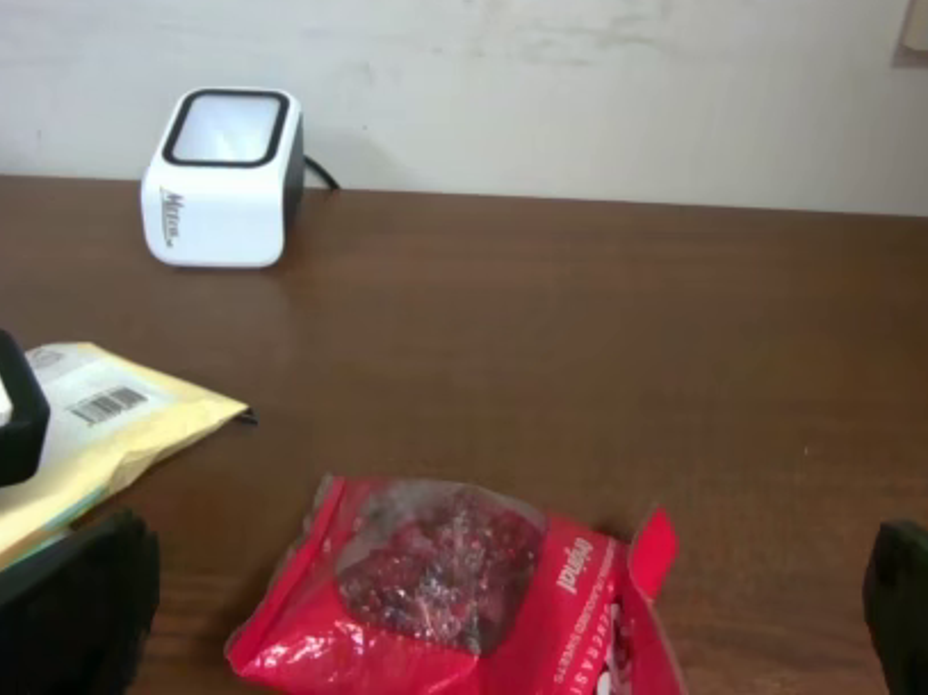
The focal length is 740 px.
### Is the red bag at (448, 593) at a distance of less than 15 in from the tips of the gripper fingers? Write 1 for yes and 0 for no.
1

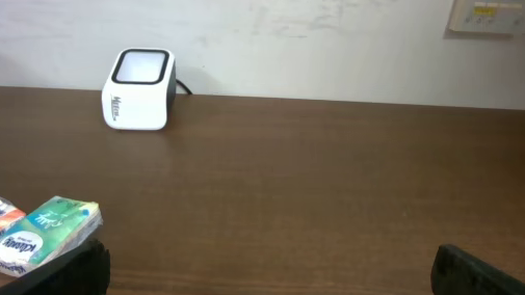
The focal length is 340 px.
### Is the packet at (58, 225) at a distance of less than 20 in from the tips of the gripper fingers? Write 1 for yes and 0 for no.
1

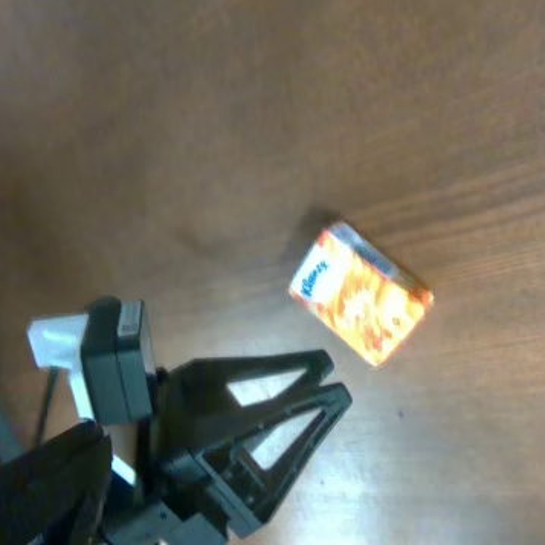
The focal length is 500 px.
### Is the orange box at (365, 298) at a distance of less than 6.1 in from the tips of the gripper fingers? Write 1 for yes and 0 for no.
0

